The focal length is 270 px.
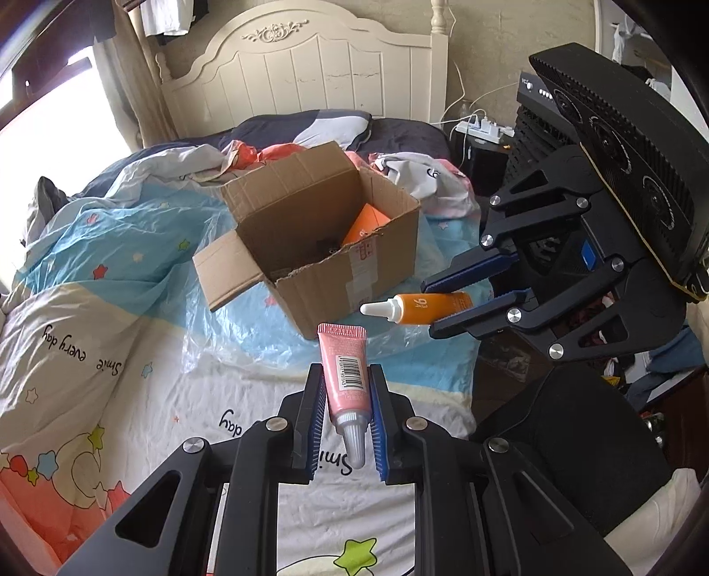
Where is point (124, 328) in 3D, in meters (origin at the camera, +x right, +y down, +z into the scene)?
(-0.442, 0.050, 0.418)

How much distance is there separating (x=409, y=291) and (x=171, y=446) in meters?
0.489

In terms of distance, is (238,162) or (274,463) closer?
(274,463)

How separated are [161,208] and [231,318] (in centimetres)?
32.6

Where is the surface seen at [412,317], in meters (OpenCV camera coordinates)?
(0.035, 0.007, 0.137)

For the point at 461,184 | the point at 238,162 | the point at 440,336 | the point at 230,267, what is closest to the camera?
the point at 440,336

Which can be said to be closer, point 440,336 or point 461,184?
point 440,336

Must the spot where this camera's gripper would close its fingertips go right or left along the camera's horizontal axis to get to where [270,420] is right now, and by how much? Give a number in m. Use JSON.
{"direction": "left", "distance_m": 0.023}

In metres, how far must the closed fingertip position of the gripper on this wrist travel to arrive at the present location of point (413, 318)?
0.045

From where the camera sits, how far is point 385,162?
1.906ft

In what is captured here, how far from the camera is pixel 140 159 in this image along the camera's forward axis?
474 millimetres

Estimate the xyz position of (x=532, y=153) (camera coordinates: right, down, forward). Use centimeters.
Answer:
(53.5, -42.6, 54.7)

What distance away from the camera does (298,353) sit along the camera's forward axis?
42.1 centimetres

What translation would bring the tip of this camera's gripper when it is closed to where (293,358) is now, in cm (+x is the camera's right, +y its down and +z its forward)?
(-7.9, 5.0, 28.4)

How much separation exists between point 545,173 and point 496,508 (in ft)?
0.532

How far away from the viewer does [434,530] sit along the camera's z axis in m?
0.040

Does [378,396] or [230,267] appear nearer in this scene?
[378,396]

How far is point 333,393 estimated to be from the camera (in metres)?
0.095

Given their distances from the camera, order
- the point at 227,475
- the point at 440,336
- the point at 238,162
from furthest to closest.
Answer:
the point at 238,162, the point at 440,336, the point at 227,475

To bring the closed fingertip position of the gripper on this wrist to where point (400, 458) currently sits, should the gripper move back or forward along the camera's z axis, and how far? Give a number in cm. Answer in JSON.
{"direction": "back", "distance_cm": 6.3}

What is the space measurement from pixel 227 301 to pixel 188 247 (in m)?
0.380

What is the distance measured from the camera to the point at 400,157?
1.897 feet

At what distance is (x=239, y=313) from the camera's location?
47.7 cm

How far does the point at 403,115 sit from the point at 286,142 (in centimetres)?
56.7

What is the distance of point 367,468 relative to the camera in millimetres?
313

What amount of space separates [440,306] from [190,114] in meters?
1.701

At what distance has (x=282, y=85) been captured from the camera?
37.67 inches
